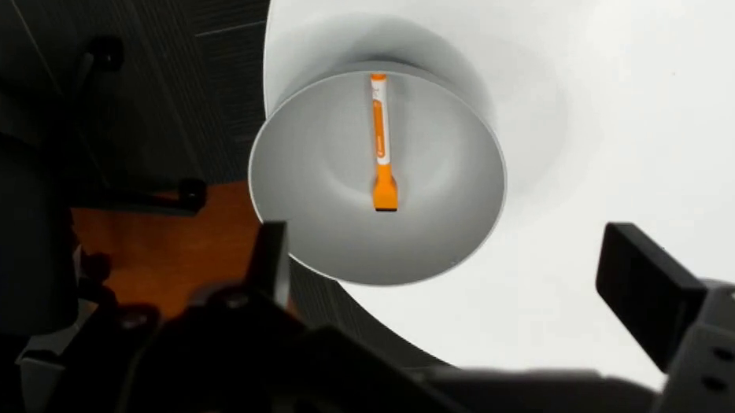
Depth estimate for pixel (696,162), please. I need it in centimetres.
43.4
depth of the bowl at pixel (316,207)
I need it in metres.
0.444
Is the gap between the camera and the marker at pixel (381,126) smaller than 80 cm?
Yes.
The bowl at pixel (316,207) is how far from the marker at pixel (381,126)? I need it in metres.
0.082
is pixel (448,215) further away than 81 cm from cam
No.
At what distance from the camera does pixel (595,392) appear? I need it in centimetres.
9.5
